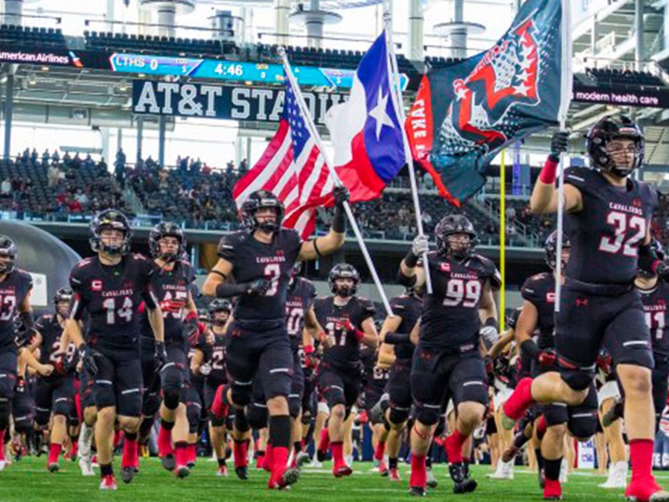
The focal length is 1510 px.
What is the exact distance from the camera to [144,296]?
12880 millimetres

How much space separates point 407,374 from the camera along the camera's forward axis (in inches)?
543

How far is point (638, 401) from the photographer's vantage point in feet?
29.4

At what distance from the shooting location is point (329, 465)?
20.7 m

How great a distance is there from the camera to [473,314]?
12.1m

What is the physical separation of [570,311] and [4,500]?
3.92 metres

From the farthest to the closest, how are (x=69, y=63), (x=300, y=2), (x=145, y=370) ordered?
(x=300, y=2)
(x=69, y=63)
(x=145, y=370)

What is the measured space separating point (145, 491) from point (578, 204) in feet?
13.9

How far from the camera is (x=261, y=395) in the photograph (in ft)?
42.7

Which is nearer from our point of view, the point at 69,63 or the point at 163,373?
the point at 163,373

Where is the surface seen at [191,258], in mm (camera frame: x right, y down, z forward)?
(-5006, 274, 52711)

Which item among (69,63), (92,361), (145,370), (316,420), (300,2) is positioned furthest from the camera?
(300,2)

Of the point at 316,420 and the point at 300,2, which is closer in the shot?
the point at 316,420

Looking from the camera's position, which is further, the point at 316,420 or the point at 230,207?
the point at 230,207

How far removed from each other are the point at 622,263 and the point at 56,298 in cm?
986

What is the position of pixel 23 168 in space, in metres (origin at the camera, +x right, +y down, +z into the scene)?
(-10.27, -2.71, 49.59)

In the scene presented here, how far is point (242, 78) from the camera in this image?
1920 inches

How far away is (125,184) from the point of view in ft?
166

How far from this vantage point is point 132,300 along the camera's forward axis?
1273cm

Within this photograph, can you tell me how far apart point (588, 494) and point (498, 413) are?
26.3 ft

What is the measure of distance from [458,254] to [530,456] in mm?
9529

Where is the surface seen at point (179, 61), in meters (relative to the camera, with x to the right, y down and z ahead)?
(-5.01, -6.12, 48.74)

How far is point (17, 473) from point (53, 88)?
41.0 m
